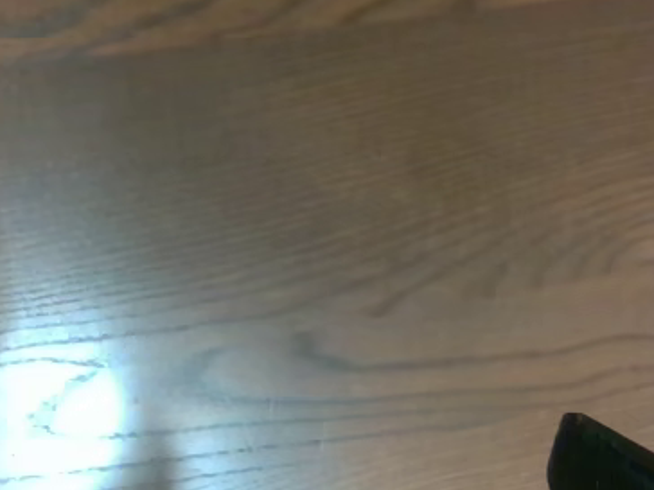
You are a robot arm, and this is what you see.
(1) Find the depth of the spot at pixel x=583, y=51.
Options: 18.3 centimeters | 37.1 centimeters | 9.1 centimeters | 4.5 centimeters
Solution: 37.1 centimeters
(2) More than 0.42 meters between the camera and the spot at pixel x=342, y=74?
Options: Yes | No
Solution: No
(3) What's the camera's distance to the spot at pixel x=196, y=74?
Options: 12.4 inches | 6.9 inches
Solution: 12.4 inches
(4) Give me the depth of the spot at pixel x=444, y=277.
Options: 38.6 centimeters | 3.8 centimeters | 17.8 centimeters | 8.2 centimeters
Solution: 38.6 centimeters
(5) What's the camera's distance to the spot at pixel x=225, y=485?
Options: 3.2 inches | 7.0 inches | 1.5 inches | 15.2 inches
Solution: 15.2 inches
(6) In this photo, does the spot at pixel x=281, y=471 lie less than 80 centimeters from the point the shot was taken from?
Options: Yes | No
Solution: Yes
